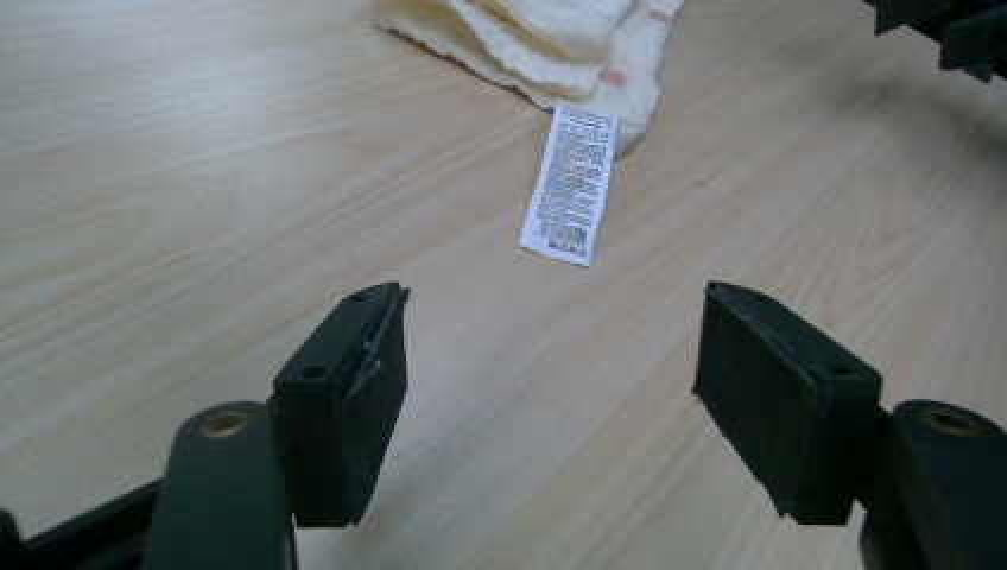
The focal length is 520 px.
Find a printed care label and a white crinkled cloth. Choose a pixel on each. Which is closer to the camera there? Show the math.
Printed care label: pixel (571, 186), depth ≈ 21.4 cm
White crinkled cloth: pixel (571, 51), depth ≈ 26.3 cm
Compare the depths: 21.4 < 26.3
Closer to the camera: printed care label
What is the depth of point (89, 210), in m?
0.163
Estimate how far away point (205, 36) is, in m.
0.225
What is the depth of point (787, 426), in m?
0.072
